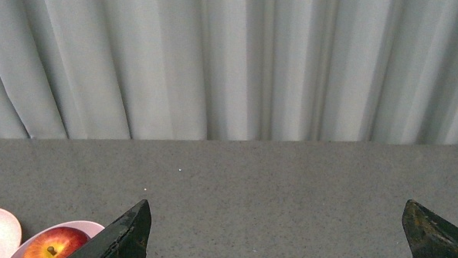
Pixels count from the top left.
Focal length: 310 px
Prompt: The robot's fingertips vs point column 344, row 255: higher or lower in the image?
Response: Higher.

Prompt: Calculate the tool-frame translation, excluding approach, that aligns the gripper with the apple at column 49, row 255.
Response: Left: 0.229 m, down: 0.215 m.

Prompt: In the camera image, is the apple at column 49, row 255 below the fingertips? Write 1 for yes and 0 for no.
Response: 1.

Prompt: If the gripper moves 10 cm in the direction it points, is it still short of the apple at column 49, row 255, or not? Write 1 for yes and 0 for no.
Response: 1

